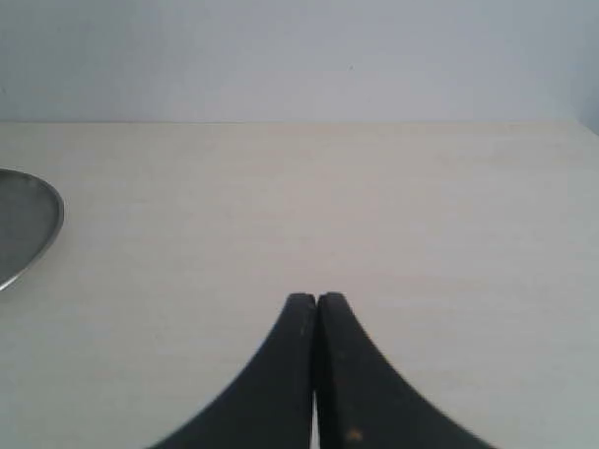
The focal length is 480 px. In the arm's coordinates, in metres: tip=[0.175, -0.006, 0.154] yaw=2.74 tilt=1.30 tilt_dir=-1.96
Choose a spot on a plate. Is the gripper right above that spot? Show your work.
Plate: at (25, 227)
Where the gripper would land: below the image
Offset right in the image ≈ -0.255 m
Offset up in the image ≈ 0.259 m
Image right, in the arm's axes = (cos(yaw), sin(yaw)) = (cos(2.74), sin(2.74)) = (-0.920, 0.391)
Image up, in the arm's axes = (-sin(yaw), cos(yaw)) = (-0.391, -0.920)
Move = offset right · image right + offset up · image up = -0.255 · (-0.920, 0.391) + 0.259 · (-0.391, -0.920) = (0.133, -0.338) m
Goal = tip + move = (0.175, -0.006) + (0.133, -0.338) = (0.308, -0.344) m
Length of the move = √(0.133² + (-0.338)²) = 0.363 m
Lined up (within 0.02 m)? 0.363 ≥ 0.02, so no
